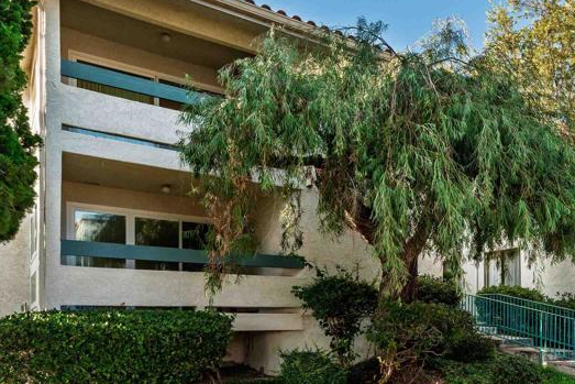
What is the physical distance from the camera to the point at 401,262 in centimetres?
759

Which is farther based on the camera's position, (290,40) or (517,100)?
(290,40)

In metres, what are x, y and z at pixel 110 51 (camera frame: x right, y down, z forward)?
(-3.77, -3.03, 12.49)

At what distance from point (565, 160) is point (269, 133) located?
474 centimetres

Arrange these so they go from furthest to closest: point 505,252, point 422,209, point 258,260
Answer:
point 258,260, point 505,252, point 422,209

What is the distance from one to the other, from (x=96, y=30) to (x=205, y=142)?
4971 mm

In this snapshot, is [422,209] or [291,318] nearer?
[422,209]

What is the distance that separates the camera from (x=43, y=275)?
9.08 m

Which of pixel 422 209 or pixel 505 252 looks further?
pixel 505 252

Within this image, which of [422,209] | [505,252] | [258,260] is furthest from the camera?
[258,260]

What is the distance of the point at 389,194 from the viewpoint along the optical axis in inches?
281

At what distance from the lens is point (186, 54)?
12.6 metres

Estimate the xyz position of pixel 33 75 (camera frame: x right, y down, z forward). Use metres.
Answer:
(-5.51, -2.52, 12.84)

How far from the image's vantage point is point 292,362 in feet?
27.2

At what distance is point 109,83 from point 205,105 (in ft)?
7.70

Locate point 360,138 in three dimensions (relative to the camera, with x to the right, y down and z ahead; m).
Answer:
(1.08, -0.76, 7.52)

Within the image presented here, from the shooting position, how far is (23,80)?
24.2 feet

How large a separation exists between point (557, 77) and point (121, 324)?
13.4m

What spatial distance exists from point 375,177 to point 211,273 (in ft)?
12.0

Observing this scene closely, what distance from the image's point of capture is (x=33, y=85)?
41.3ft

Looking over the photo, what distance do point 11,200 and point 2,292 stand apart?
5.78 meters

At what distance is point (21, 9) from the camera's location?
831cm

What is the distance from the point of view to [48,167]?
962cm
